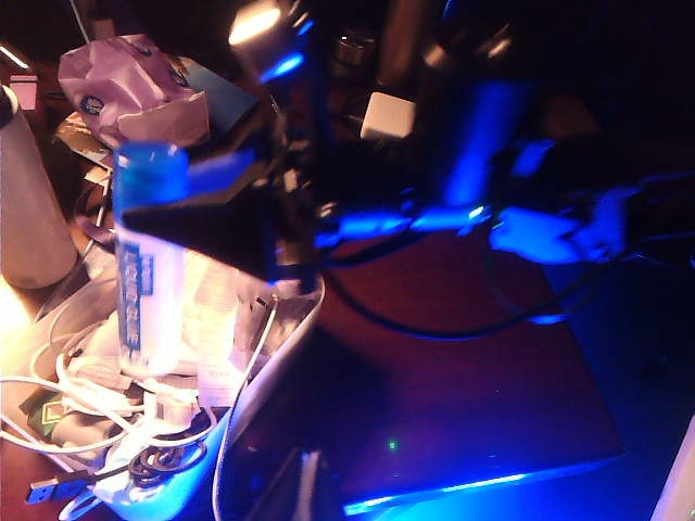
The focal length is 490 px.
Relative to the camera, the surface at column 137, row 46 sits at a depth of 54 centimeters.
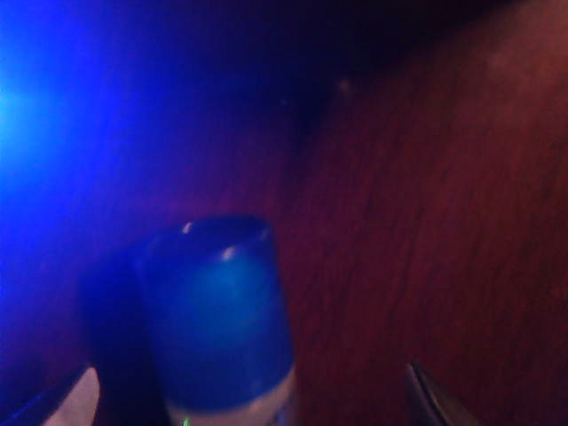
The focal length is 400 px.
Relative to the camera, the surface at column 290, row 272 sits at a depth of 13 centimeters.
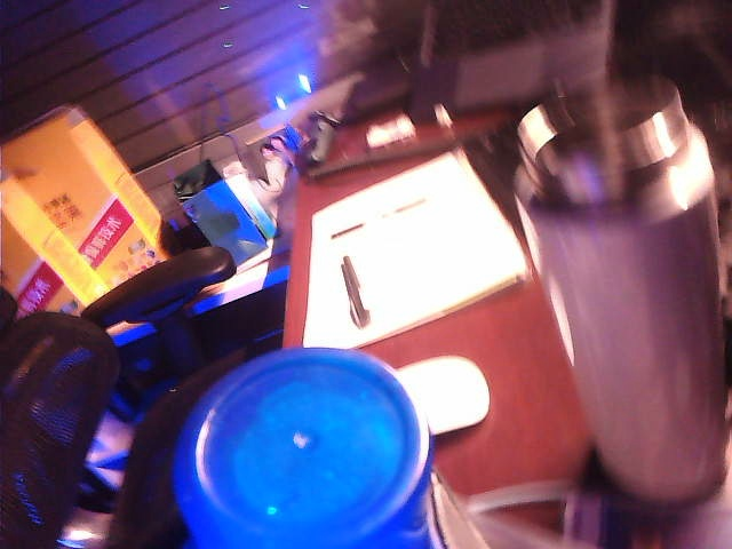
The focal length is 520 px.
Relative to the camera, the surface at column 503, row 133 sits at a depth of 66 centimeters.
